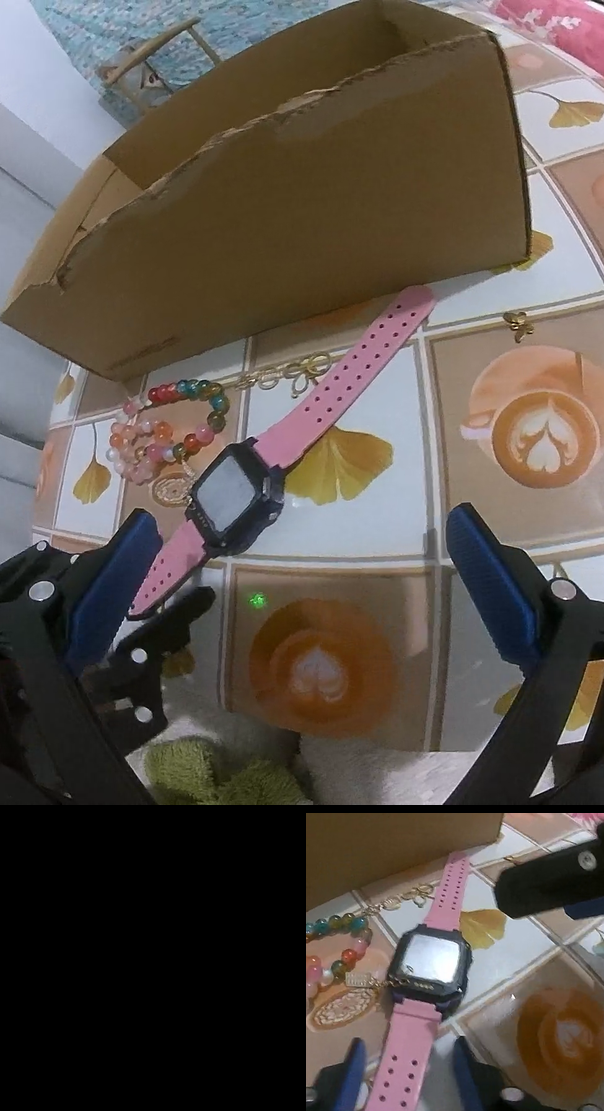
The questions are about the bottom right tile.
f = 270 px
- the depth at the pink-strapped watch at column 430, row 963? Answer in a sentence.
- The camera is 142 mm from the pink-strapped watch at column 430, row 963.
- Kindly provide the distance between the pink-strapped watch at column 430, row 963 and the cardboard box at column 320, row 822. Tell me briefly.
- About 112 mm apart.
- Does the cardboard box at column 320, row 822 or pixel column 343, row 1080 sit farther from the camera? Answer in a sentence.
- The cardboard box at column 320, row 822 is further.
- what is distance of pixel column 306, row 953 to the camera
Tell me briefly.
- About 154 mm from the camera.
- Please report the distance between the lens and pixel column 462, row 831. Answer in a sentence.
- The camera is 230 mm from pixel column 462, row 831.
